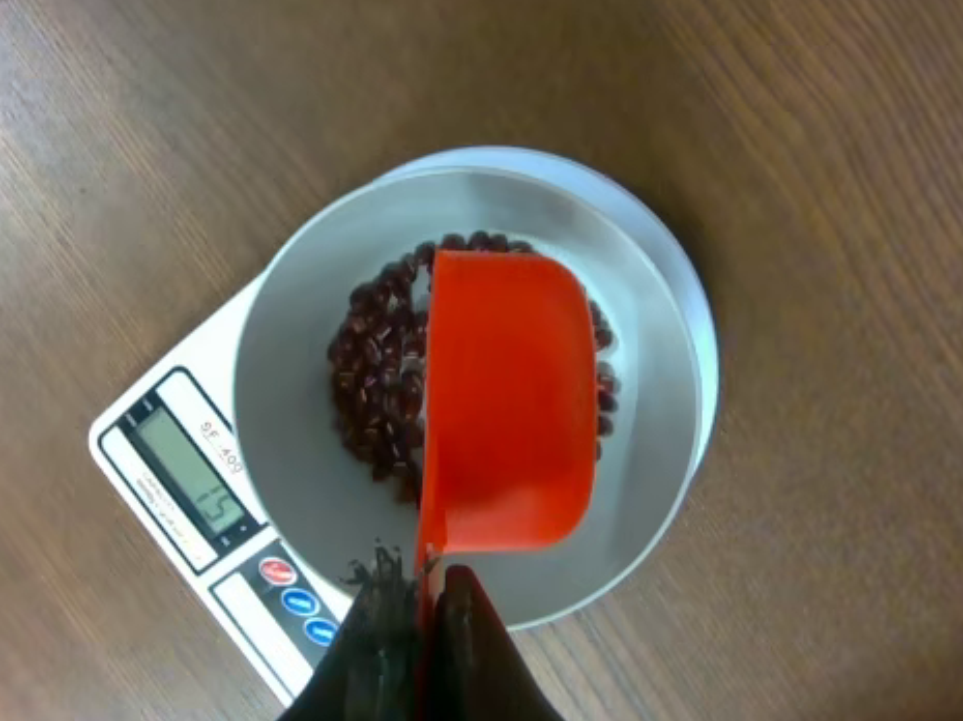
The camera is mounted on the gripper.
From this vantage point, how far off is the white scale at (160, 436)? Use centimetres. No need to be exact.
26 centimetres.
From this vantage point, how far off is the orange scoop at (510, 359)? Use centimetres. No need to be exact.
12 centimetres.
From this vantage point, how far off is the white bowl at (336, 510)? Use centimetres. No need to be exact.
20 centimetres.
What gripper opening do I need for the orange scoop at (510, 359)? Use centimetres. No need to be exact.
3 centimetres.
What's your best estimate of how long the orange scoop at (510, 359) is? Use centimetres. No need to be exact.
5 centimetres.
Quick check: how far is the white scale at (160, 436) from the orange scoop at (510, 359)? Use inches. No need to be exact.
7 inches.
